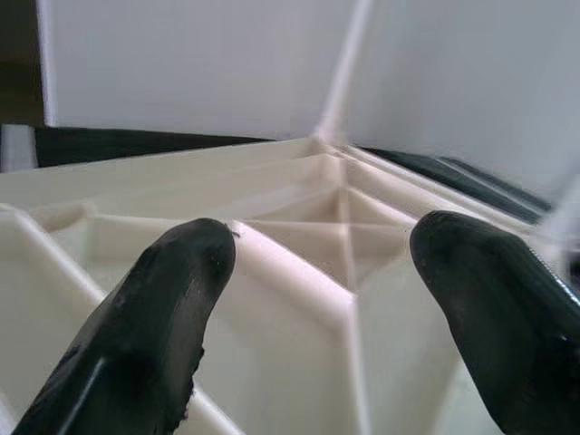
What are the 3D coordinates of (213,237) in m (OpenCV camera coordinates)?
(-0.019, 0.005, 0.088)

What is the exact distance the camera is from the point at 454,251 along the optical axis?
0.264 ft

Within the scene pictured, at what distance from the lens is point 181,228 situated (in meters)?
0.085

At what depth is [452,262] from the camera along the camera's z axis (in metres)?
0.080

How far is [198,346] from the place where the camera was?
0.251ft

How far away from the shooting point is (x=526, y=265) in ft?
0.215

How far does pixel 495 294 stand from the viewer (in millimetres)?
67

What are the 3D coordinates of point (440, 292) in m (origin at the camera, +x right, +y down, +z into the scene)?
(0.036, 0.017, 0.087)

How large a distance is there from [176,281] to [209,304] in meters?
0.020

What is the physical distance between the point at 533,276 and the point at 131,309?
68 mm

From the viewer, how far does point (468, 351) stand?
7.5cm

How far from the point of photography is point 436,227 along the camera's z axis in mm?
90

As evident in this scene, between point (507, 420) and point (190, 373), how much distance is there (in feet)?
0.195

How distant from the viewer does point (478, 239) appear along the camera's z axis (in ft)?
0.247

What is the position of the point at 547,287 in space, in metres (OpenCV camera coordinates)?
(0.043, 0.012, 0.061)
